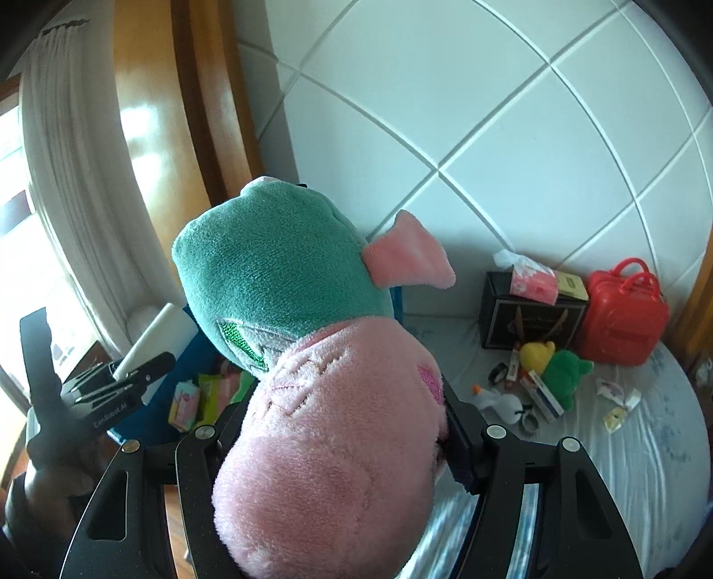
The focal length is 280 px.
<question>i need the depth for the green toy @ (562, 370)</question>
<answer>46.3 centimetres</answer>
<question>how far between the green toy @ (562, 370) and point (499, 394)</question>
<answer>16.3 centimetres</answer>
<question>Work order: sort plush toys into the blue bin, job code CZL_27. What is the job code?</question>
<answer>CZL_27</answer>
<question>Tell me the distance between the camera and point (293, 440).</question>
<answer>6.2 centimetres</answer>
<question>For this image, determine the depth of the black box @ (530, 316).</question>
<answer>55.9 centimetres</answer>
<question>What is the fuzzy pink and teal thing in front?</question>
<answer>It is a plush toy, or possibly two held together.</answer>
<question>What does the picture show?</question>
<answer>A gripper holds pink and teal plush in front of a table with a red bag, a black box, tissues and small toys, near a curtained window.</answer>
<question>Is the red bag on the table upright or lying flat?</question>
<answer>The red bag is standing upright.</answer>
